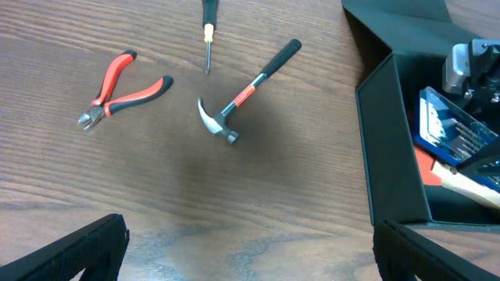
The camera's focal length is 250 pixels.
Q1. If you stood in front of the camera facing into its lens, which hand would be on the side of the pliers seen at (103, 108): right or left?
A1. right

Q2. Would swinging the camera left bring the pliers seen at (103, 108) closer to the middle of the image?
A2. yes

